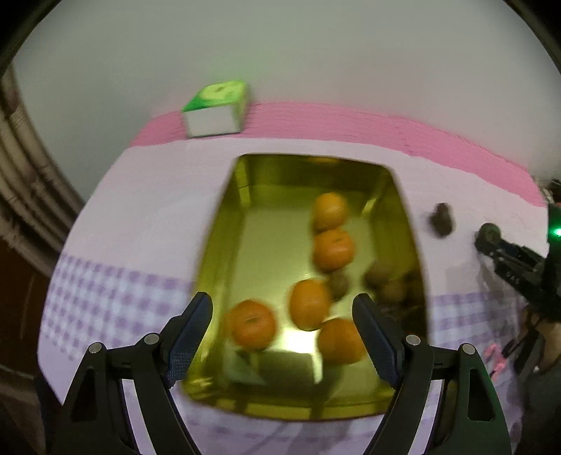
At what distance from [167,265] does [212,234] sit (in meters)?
0.076

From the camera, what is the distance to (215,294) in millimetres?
183

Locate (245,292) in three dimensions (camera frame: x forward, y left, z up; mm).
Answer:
(188, 32, -50)

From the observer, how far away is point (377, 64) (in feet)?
0.950

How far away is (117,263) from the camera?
0.200 m

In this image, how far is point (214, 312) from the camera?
0.177 metres

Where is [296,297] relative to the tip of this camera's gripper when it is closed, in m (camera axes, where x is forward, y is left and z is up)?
(0.029, -0.012, -0.011)

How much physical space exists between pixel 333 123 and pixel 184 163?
26.6 centimetres

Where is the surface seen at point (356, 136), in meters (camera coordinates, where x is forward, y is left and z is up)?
(0.327, -0.129, 0.173)

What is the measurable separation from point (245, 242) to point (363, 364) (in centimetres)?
16.3

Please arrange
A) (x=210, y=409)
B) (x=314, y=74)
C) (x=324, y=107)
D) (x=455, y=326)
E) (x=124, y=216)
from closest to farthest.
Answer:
(x=210, y=409), (x=455, y=326), (x=124, y=216), (x=314, y=74), (x=324, y=107)

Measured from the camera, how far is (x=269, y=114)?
1.211 ft

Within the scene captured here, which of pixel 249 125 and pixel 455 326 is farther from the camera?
pixel 249 125

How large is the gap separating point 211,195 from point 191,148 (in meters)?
0.132

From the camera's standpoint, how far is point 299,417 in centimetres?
9.9

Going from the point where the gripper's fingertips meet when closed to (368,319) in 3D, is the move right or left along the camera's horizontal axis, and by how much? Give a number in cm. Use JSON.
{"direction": "right", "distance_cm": 4.0}

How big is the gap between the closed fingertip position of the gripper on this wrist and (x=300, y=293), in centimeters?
3.3

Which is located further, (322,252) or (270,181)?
(270,181)

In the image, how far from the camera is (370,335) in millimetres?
84

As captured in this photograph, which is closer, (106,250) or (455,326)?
(455,326)

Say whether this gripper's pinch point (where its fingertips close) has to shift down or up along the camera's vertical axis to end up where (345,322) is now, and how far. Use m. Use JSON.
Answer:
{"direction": "down", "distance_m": 0.028}

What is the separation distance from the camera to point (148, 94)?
0.357 m

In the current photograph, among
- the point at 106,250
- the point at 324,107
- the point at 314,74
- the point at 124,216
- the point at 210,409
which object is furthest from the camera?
the point at 324,107

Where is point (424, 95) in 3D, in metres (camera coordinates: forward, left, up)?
(0.315, -0.312, 0.308)

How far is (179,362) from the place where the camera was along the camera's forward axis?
0.219 feet

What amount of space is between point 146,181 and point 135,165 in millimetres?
72

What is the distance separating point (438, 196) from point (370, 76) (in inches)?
10.78
